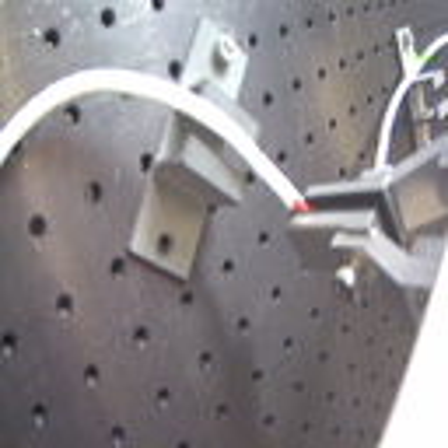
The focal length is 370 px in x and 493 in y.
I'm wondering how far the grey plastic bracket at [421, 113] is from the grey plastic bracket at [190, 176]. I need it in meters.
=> 0.236
